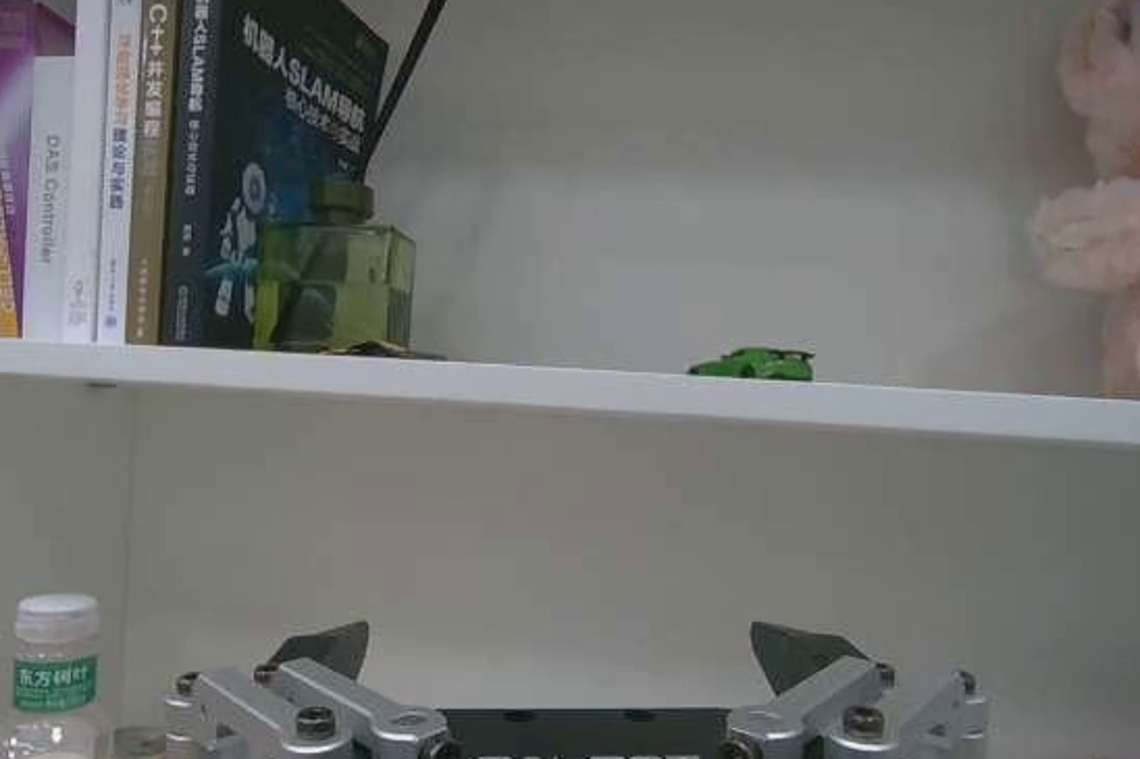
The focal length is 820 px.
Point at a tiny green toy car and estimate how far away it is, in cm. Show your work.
Position in the image: (739, 360)
Edge pixels: (713, 361), (812, 366)
Span in the image = √((812 - 713)² + (366 - 361)²) = 99 px
True span ≈ 5.4 cm
Distance = focal length × true span / span in the image = 820 × 5.4 / 99 = 44.7 cm
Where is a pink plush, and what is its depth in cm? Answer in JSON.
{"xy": [1109, 240], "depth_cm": 43.3}
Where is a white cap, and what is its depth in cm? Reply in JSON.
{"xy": [50, 620], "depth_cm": 43.7}
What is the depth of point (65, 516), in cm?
58.7
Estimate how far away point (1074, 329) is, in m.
0.555
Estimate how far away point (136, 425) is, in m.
0.658
